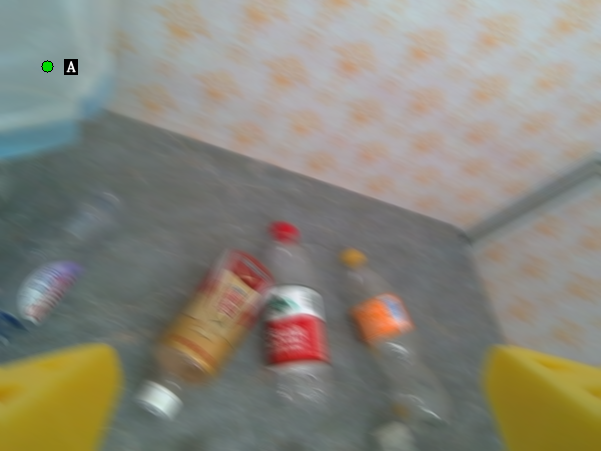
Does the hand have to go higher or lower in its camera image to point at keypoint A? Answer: up
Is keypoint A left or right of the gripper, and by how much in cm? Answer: left by 14.9
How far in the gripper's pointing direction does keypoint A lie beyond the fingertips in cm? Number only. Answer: 16.2
